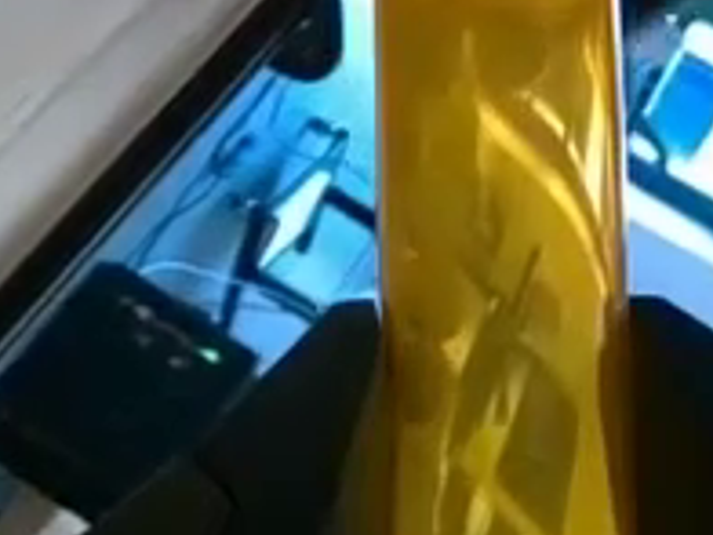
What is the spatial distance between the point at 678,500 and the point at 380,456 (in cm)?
2.2

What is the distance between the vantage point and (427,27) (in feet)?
0.334

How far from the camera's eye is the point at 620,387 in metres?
0.096

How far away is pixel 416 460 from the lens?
97mm

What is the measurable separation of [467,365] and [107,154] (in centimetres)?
52.2

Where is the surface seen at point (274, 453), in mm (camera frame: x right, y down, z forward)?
(-5, 11, 76)

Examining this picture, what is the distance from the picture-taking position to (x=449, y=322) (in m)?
0.098

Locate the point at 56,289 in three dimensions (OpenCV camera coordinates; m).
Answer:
(-0.150, 0.010, 0.600)

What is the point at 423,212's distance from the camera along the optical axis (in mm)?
100

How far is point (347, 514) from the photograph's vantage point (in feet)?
0.252

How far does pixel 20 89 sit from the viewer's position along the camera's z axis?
1.580ft

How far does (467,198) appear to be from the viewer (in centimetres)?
9.9

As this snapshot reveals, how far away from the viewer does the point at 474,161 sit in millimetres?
100

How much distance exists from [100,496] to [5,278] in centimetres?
27.5

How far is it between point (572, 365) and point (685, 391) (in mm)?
13

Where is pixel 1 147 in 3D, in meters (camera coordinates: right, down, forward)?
(-0.148, -0.051, 0.497)

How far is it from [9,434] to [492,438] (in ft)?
0.845
